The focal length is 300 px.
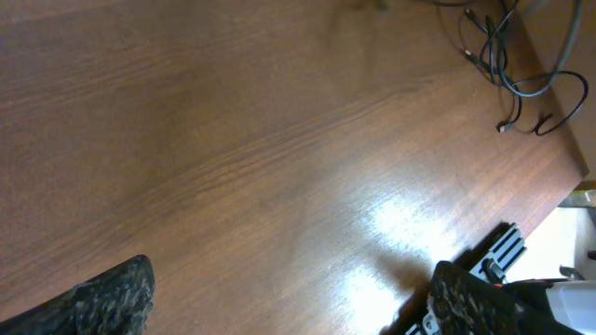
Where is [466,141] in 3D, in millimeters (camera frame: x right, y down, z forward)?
(331, -52, 595)

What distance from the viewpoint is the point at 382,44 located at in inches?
21.53

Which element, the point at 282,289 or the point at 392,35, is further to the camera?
the point at 392,35

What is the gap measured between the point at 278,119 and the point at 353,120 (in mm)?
130

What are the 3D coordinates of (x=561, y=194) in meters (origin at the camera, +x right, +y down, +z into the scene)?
(0.606, 0.062, 0.691)

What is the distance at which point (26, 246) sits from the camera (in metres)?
0.32

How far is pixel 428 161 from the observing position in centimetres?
54.9

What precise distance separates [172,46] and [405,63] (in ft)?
1.32

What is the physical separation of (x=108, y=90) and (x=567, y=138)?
3.172 ft

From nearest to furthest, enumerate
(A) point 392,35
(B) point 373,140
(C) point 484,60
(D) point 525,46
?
(B) point 373,140 → (A) point 392,35 → (C) point 484,60 → (D) point 525,46

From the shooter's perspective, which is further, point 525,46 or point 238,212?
point 525,46

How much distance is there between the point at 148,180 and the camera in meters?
0.37

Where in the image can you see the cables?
(501,69)

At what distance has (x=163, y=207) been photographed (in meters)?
0.37

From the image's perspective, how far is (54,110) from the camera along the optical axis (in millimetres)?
344

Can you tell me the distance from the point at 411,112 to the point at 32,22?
55.7cm

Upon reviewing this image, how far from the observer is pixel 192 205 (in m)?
0.39

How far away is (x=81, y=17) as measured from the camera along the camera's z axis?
36.8 centimetres
